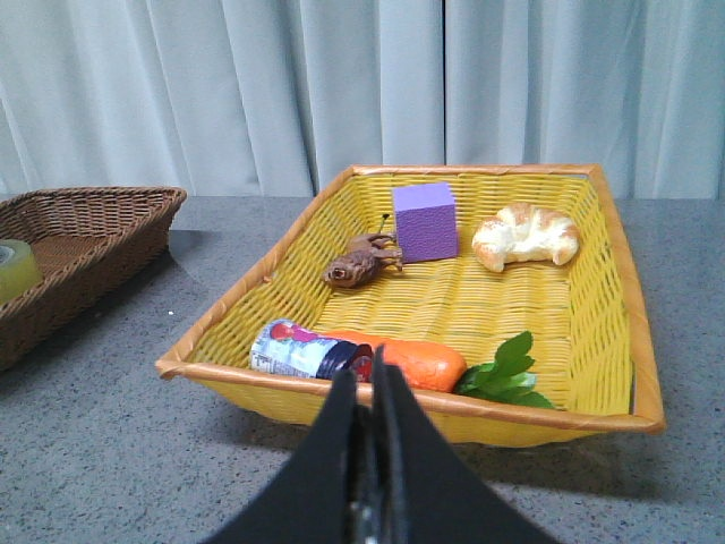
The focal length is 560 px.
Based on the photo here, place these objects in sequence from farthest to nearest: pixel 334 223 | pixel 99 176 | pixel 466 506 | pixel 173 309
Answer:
pixel 99 176 → pixel 334 223 → pixel 173 309 → pixel 466 506

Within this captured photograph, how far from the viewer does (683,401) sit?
377 millimetres

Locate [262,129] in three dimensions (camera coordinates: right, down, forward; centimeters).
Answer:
(-13.7, -18.3, 79.2)

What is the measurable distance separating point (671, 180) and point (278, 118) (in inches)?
20.28

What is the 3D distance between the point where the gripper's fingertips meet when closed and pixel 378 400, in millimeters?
21

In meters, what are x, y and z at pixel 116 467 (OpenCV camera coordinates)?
(-0.157, 0.135, 0.365)

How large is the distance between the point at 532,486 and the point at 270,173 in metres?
0.610

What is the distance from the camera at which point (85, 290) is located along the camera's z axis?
53.2 centimetres

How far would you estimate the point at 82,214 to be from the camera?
0.712m

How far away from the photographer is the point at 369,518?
0.102 meters

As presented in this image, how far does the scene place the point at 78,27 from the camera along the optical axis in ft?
2.646

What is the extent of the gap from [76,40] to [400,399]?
0.902 m

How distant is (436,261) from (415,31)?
303 mm

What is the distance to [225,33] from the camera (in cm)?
75.2

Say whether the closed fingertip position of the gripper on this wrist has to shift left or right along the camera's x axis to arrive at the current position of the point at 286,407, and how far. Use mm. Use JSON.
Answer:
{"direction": "left", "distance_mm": 48}

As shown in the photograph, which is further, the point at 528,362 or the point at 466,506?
the point at 528,362

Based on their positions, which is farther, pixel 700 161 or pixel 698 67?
pixel 700 161

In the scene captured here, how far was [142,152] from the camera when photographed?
0.881 meters

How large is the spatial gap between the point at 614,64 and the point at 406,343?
473mm

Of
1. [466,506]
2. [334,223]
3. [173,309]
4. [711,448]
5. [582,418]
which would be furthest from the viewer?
[334,223]

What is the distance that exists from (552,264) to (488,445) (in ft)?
0.771

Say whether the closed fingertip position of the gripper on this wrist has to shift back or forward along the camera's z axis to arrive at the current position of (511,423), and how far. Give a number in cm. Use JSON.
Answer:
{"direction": "forward", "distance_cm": 18.0}

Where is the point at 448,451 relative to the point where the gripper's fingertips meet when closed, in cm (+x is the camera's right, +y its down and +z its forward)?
(1.0, -0.4, -3.6)

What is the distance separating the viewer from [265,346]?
38.3 centimetres

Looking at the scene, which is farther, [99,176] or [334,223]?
[99,176]

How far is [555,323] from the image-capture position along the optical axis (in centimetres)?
46.0

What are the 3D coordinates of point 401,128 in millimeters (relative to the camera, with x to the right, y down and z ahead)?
(57, -174, 747)
